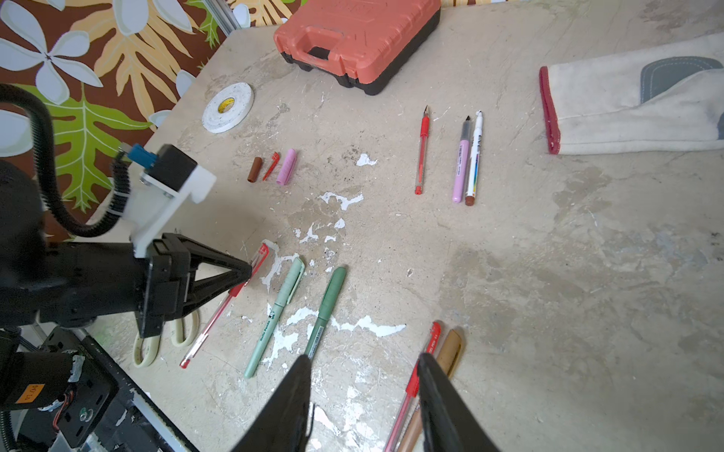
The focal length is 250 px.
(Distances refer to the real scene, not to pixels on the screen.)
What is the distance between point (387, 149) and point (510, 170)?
156 mm

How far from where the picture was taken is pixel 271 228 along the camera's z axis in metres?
0.372

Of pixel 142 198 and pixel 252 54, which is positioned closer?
pixel 142 198

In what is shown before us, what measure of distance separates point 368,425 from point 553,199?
0.283m

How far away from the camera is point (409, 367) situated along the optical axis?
24.8cm

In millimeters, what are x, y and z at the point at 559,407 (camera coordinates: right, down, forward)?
(159, 138, 205)

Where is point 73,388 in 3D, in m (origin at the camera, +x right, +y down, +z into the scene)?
(-0.393, 0.210, 0.347)

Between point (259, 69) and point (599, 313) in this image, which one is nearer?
point (599, 313)

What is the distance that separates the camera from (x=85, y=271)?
0.192 m

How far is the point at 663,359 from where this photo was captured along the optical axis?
19.7 centimetres

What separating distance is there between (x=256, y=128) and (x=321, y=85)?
144 millimetres

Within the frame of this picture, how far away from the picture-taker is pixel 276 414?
6.7cm

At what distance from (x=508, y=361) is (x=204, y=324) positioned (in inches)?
14.13

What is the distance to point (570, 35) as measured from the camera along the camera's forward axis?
349mm

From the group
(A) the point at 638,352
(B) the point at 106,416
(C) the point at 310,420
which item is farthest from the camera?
(B) the point at 106,416

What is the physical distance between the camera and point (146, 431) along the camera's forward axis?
30.6cm

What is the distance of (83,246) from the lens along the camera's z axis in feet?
0.663
